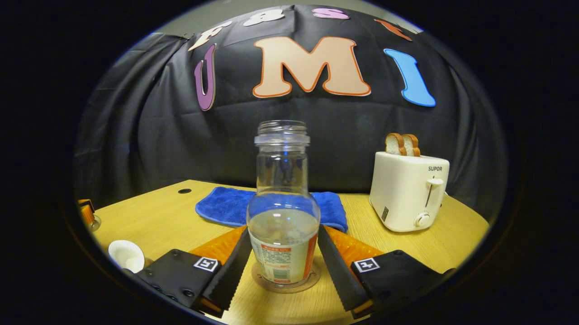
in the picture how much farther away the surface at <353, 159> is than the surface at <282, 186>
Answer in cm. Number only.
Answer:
30.7
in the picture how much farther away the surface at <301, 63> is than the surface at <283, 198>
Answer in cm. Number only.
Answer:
24.9
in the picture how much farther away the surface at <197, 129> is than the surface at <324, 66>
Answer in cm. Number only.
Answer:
14.5
